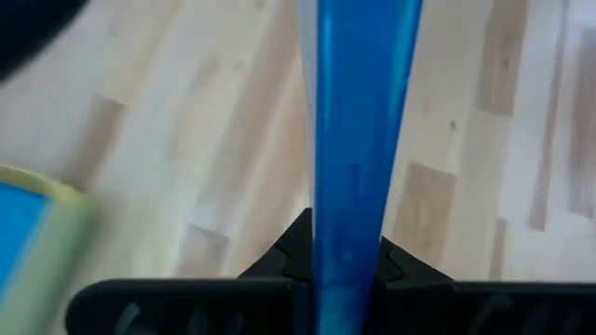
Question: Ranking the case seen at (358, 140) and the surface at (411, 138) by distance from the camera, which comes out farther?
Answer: The surface at (411, 138).

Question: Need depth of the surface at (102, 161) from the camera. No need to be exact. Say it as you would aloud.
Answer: Two hundred sixty-seven millimetres.

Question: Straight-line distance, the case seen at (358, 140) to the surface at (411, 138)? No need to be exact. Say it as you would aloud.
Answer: Two hundred fifty-three millimetres.

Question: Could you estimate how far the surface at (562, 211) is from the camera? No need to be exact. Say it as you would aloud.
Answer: Two hundred seventy-five millimetres.

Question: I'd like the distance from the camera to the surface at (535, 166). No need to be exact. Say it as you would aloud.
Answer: Two hundred eighty-five millimetres.

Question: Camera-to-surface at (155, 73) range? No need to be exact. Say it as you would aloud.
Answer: Two hundred ninety millimetres.

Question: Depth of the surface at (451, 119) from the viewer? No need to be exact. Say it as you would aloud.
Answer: Two hundred ninety-two millimetres.

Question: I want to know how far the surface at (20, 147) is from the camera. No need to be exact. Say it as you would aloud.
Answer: Two hundred sixty-seven millimetres.

